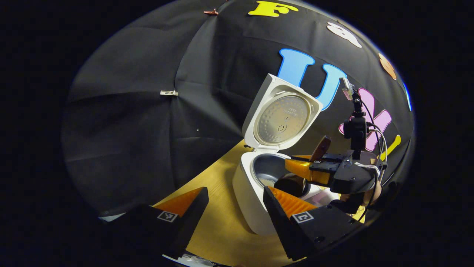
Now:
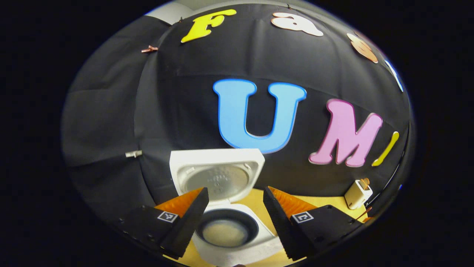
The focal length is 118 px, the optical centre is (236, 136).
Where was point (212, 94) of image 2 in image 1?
[277, 55]
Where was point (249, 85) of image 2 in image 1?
[310, 58]
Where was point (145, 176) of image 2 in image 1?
[171, 122]
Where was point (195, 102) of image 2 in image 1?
[258, 57]
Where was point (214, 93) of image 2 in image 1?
[279, 55]
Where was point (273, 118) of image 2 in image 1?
[322, 86]
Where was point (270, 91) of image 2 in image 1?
[324, 67]
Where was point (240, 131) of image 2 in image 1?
hidden
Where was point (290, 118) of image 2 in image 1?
[333, 91]
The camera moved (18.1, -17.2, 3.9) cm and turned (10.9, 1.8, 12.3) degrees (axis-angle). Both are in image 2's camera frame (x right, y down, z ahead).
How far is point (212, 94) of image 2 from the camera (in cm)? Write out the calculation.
Match in image 1: (277, 55)
Lens distortion: too large to triangulate
Depth by eye ≈ 43.3 cm
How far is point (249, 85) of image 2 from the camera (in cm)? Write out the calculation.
Match in image 1: (310, 58)
Lens distortion: too large to triangulate
Depth by eye ≈ 37.8 cm
